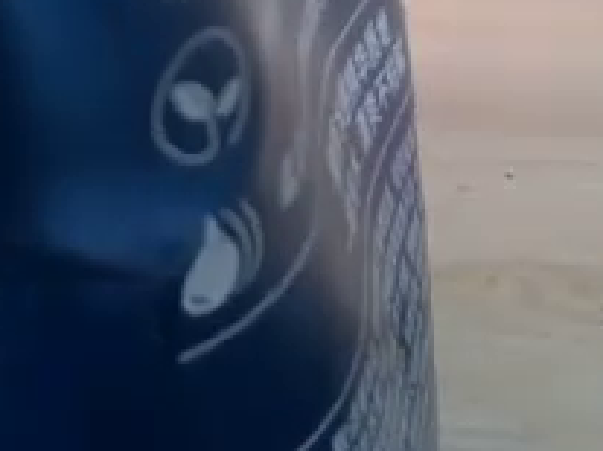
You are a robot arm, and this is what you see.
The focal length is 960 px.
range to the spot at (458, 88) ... 33.3 cm
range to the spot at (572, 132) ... 30.6 cm
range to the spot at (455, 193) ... 27.8 cm
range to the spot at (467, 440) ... 19.9 cm
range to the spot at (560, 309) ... 23.4 cm
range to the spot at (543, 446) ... 19.8 cm
